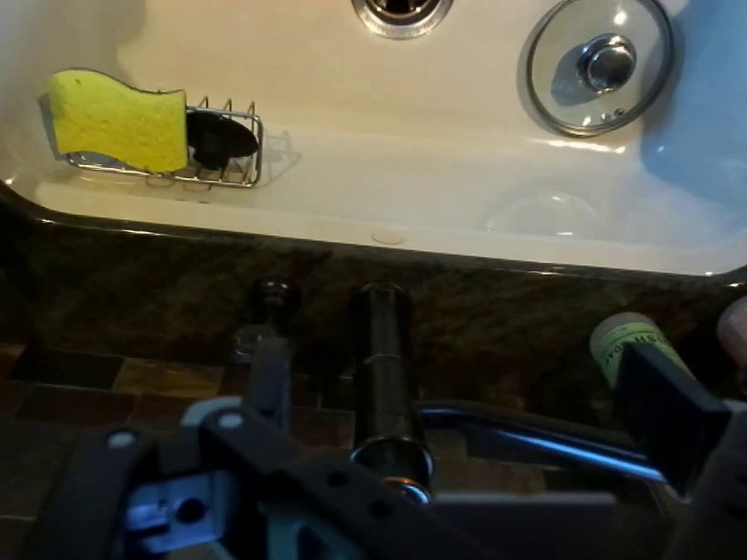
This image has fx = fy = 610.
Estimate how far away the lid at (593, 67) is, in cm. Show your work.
Actual size ≈ 15.3 cm
Endpoints: (527, 67), (670, 67)
Size in the image = 670 − 527 = 143 px
Depth = focal length × actual size / size in the image = 610 × 15.3 / 143 = 65.3 cm
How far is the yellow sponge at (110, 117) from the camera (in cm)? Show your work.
Actual size ≈ 11.7 cm
Endpoints: (51, 106), (185, 133)
Size in the image = √((185 − 51)² + (133 − 106)²) = 137 px
Depth = focal length × actual size / size in the image = 610 × 11.7 / 137 = 52.1 cm
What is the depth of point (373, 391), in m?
0.458
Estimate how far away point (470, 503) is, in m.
0.098
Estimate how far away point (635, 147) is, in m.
0.703
